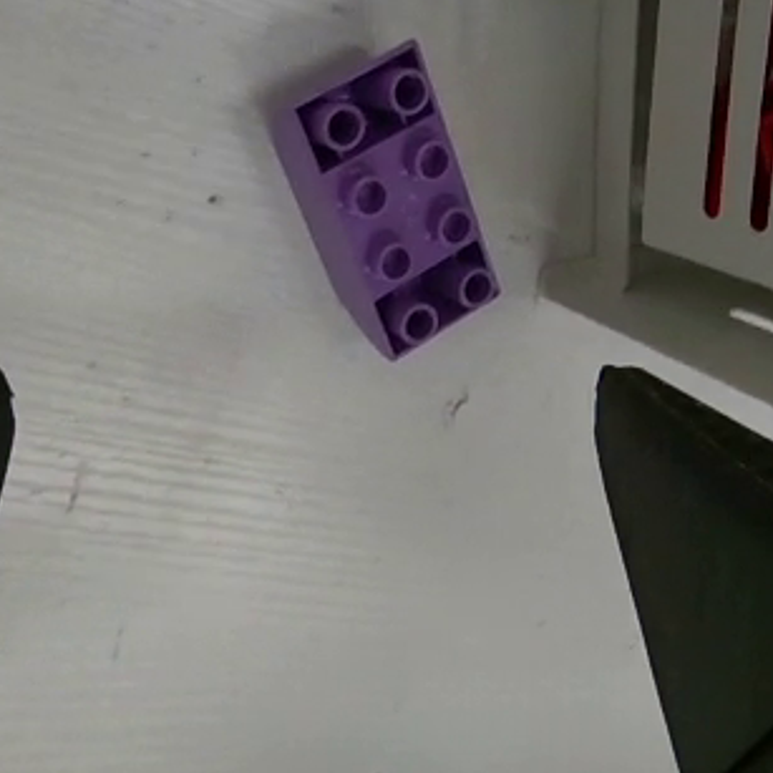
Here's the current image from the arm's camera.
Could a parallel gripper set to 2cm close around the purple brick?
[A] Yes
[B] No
B
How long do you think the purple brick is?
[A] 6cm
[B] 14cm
A
